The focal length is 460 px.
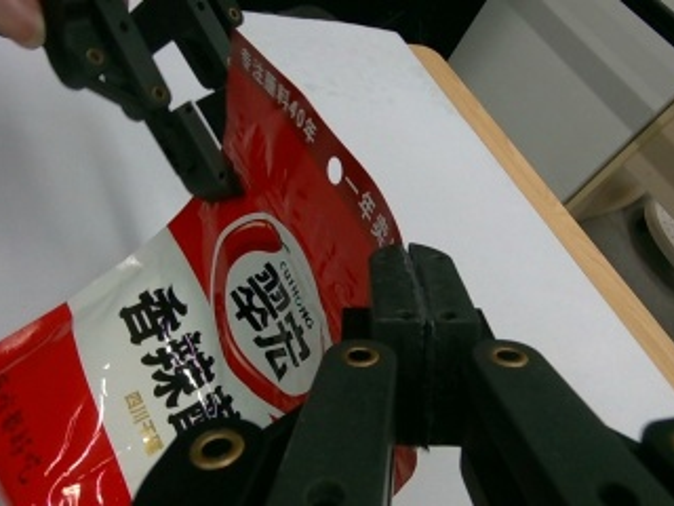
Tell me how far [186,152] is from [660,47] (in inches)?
56.41

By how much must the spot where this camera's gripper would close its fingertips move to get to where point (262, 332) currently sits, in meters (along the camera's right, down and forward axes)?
(-0.047, 0.026, 0.080)

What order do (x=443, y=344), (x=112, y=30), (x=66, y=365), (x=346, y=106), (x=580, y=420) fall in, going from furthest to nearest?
(x=346, y=106) → (x=66, y=365) → (x=112, y=30) → (x=443, y=344) → (x=580, y=420)

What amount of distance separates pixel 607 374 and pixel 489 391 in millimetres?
363

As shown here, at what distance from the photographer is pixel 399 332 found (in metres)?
0.079

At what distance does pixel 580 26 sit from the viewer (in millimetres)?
1302

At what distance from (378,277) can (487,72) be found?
1708mm

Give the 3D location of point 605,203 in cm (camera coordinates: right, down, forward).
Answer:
(99.3, -18.3, 162.3)

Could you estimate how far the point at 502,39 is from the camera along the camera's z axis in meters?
1.508

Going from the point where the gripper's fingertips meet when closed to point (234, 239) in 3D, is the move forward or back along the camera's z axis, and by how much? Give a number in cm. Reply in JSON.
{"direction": "forward", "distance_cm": 8.2}

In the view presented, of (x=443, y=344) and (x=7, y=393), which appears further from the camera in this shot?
(x=7, y=393)

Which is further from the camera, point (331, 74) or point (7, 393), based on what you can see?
point (331, 74)

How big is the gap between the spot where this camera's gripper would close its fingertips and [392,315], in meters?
0.033

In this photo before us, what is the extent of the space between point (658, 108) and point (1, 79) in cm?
143.7

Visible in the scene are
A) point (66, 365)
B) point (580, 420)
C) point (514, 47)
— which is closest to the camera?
point (580, 420)

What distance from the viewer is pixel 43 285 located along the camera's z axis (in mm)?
248

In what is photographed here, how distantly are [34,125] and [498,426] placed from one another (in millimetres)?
346

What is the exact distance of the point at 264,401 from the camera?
0.199 meters

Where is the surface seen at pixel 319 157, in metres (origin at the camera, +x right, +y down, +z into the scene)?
(-0.005, -0.029, 0.137)

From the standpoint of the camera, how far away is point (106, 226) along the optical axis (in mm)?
282

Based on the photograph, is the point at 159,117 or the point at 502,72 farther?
the point at 502,72

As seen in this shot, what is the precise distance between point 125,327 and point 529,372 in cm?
21.0

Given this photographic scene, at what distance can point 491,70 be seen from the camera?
1.573 m

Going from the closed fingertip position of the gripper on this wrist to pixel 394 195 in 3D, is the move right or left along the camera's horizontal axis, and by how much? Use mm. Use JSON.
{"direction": "right", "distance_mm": 35}

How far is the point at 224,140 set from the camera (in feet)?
0.608

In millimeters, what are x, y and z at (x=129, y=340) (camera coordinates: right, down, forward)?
(-99, 42, 226)

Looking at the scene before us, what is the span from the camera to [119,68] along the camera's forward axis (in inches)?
6.49
